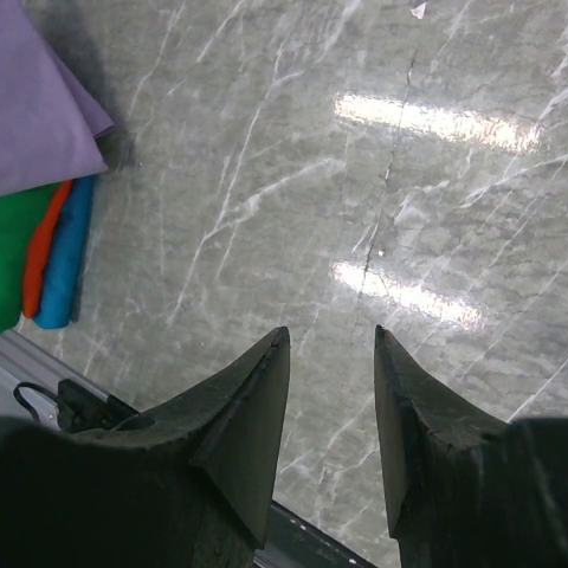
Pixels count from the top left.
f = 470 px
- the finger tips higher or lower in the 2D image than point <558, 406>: higher
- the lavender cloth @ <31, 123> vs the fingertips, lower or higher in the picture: higher
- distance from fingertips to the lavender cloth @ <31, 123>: 0.391 meters
